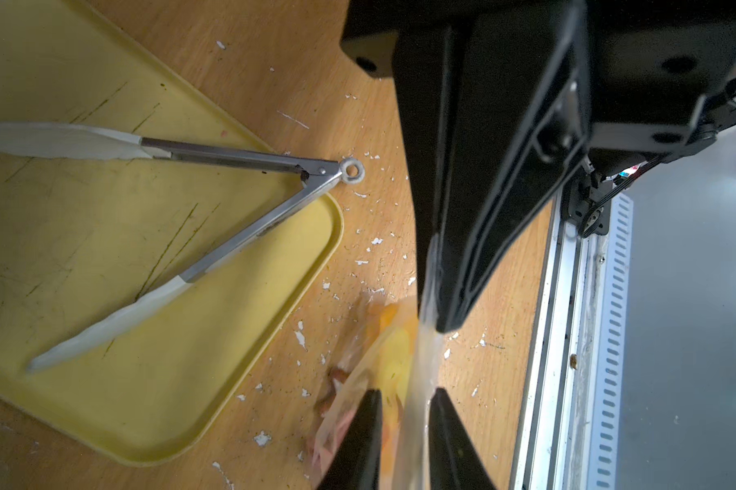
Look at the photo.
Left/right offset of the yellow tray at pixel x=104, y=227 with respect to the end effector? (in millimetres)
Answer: 215 mm left
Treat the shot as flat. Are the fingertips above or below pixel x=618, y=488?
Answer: above
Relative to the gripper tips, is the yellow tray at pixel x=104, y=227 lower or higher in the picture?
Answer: higher
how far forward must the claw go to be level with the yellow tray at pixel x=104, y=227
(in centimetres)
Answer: 12.2 cm
